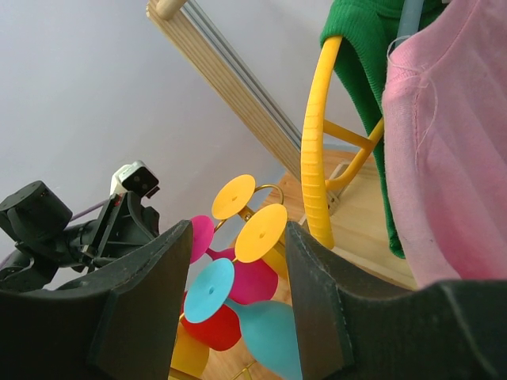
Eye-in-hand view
- Given the gripper's current pointing direction, how far ahead of the fingertips is the pink garment seen at column 444, row 100, in centimeters?
- 5.1 centimetres
- How far must the arm move sideways so the gripper is aligned with the pink garment seen at column 444, row 100, in centimeters?
- 10.4 centimetres right
- How far is the green garment seen at column 367, row 23 displaced sideways from the gripper fingers, in centimeters?
- 6.5 centimetres right
- After a 13 centimetres push forward along its pointing axis, is the end effector still shy of the green garment seen at column 367, row 23? Answer yes or no.
- no
